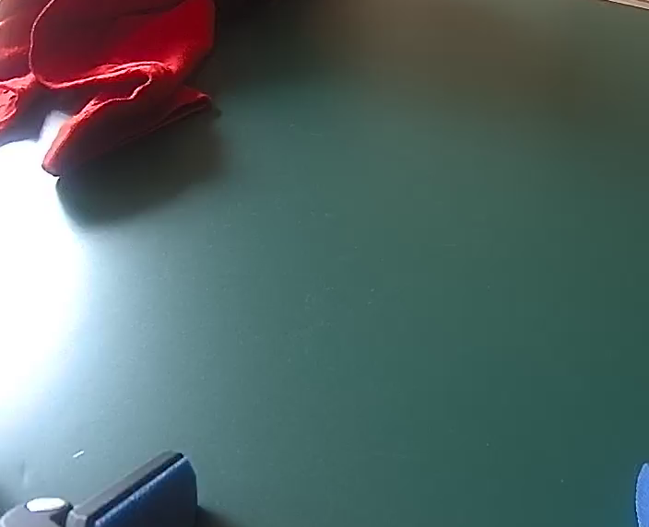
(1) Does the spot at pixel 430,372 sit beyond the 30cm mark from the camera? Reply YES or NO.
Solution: NO
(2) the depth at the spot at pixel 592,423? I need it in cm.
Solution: It's about 14.4cm away.
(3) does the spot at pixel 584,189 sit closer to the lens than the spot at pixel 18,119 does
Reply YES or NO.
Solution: YES
